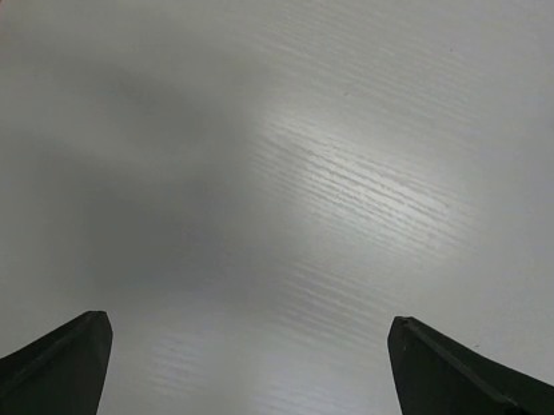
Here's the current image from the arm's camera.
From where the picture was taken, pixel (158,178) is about 261 millimeters away.
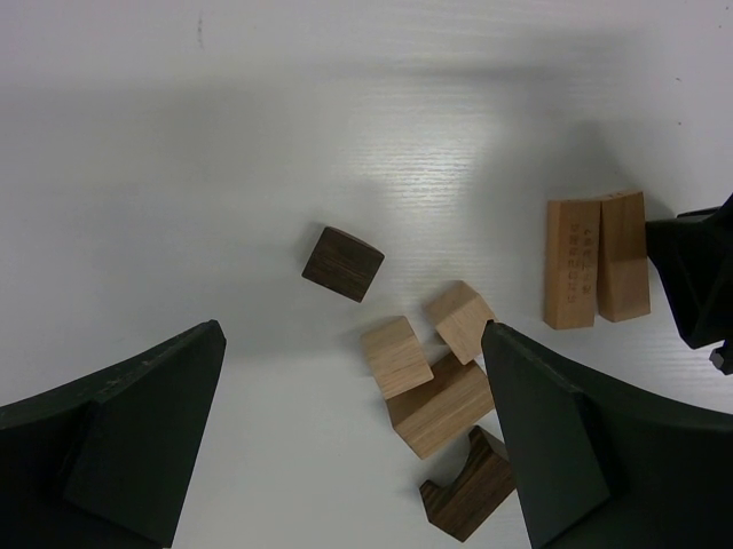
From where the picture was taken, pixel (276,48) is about 224 millimeters away.
